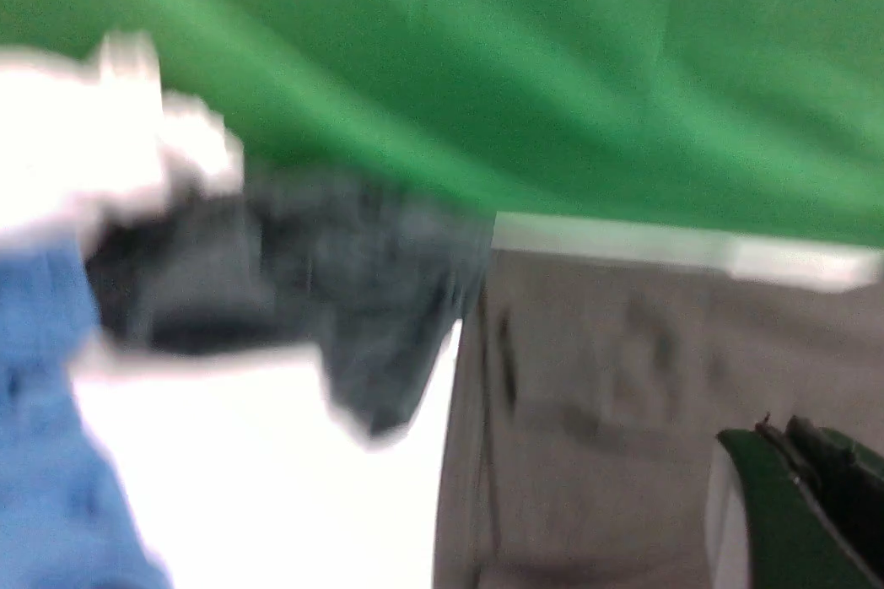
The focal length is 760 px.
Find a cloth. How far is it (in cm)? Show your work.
Position in the image: (336, 262)
Opposite edges: (148, 222), (446, 334)
Size in the image = √((446 - 148)² + (334 - 222)²) = 318 px
Actual size ≈ 18.1 cm
Distance from the camera = focal length · actual size / size in the image = 760 · 18.1 / 318 = 43.3 cm
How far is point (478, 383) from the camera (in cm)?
46.8
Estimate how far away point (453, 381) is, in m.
0.47
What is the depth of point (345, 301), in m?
0.47
